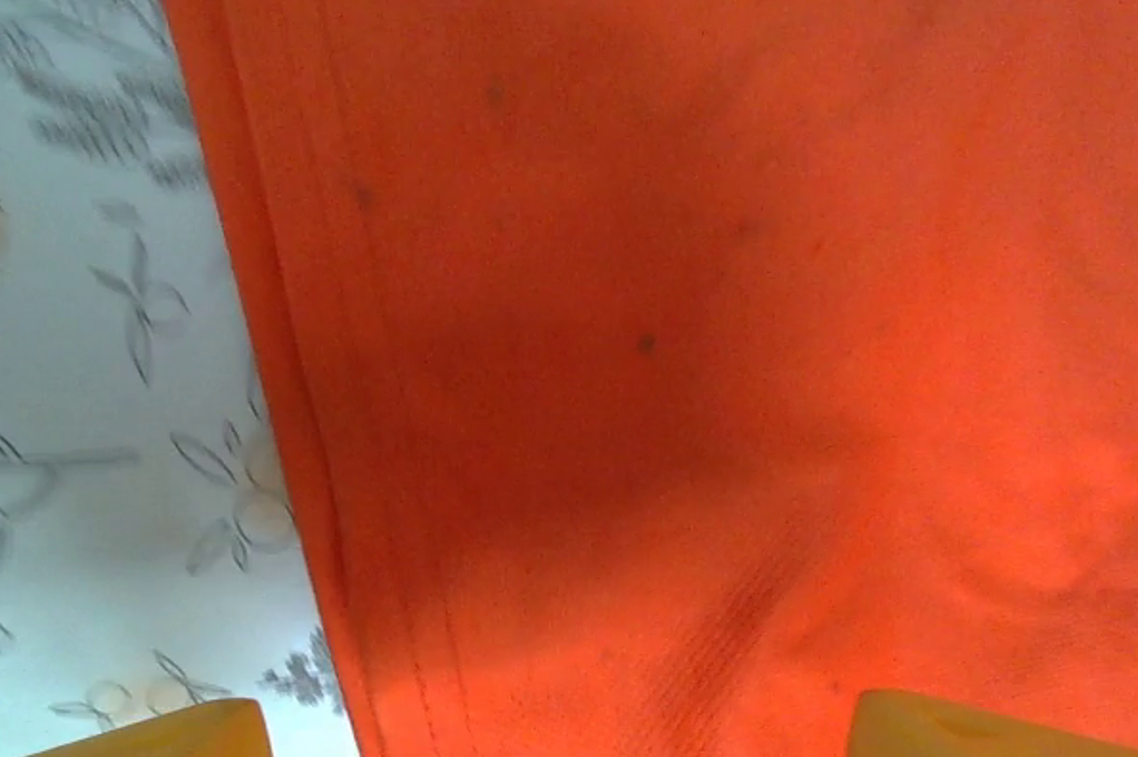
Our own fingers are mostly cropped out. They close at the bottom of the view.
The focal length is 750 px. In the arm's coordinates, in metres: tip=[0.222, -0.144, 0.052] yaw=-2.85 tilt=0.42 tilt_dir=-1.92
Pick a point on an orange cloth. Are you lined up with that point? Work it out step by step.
Orange cloth: at (700, 331)
Spot straight below the gripper: (499, 628)
Gap right in the picture ~ 0.037 m
Gap up in the picture ~ 0.051 m
Picture right, in the arm's axes = (cos(yaw), sin(yaw)) = (cos(-2.85), sin(-2.85)) = (-0.958, -0.287)
Picture up, in the arm's axes = (-sin(yaw), cos(yaw)) = (0.287, -0.958)
Move = gap right * picture right + gap up * picture up = 0.037 * (-0.958, -0.287) + 0.051 * (0.287, -0.958) = (-0.021, -0.059) m
New position = tip + move = (0.222, -0.144) + (-0.021, -0.059) = (0.201, -0.203) m
Length of the move = sqrt((-0.021)**2 + (-0.059)**2) = 0.063 m
Lined up (within 0.02 m)? 0.063 >= 0.02, so no
